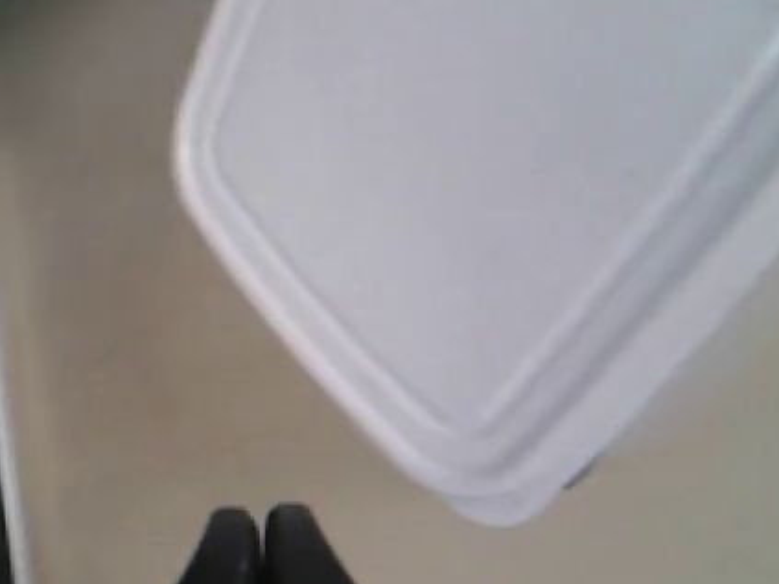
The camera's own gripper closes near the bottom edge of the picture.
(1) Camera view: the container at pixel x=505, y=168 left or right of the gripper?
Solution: right
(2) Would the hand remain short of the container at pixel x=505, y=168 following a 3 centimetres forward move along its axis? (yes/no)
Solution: yes
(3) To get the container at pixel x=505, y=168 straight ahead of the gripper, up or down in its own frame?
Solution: up
